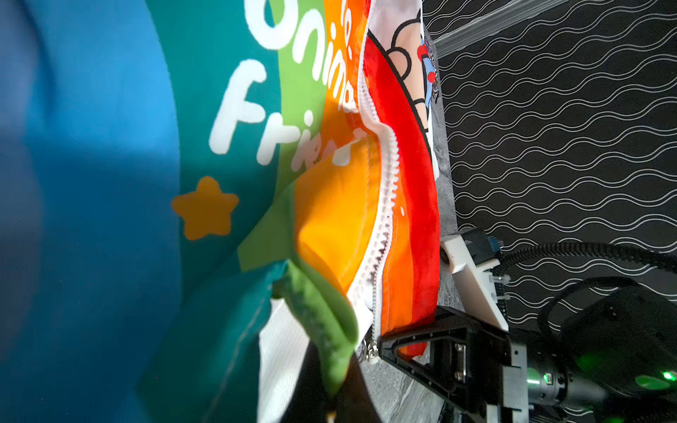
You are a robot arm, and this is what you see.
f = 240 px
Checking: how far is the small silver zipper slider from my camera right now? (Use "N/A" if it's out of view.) 8.7 inches.
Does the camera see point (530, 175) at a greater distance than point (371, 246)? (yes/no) Yes.
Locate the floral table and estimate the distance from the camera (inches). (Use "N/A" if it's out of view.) N/A
